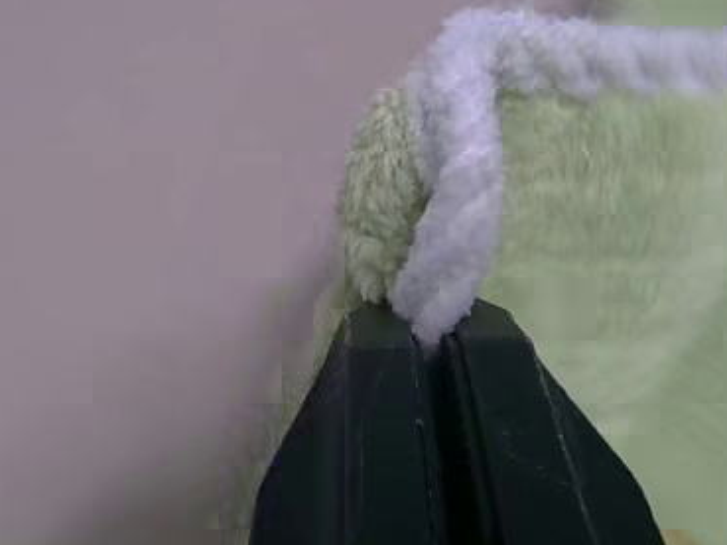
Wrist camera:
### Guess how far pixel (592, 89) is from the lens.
0.096 meters, roughly.

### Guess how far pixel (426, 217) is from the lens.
0.084 meters, roughly.

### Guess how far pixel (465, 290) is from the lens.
0.081 meters, roughly.

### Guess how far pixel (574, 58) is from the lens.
0.091 meters, roughly.

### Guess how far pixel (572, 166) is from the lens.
0.101 meters, roughly.

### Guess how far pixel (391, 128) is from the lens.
0.089 meters, roughly.

